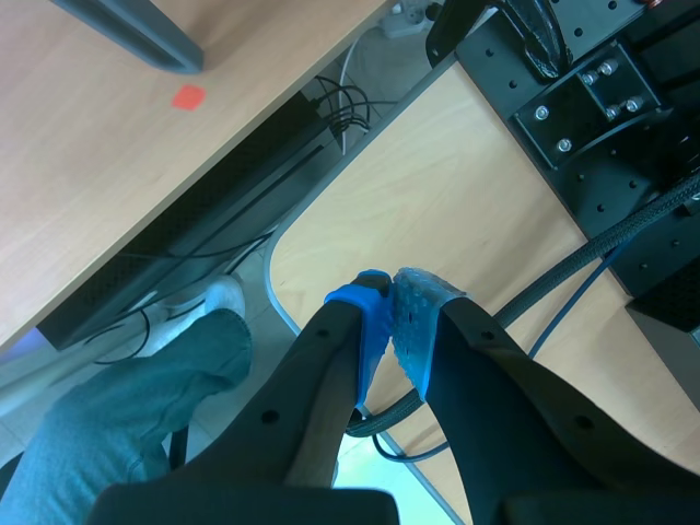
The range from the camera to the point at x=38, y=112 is 0.364 metres.
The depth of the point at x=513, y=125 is 0.330 metres.
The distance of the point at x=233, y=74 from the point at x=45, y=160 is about 0.182 metres.
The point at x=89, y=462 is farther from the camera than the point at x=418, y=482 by 0.248 metres.
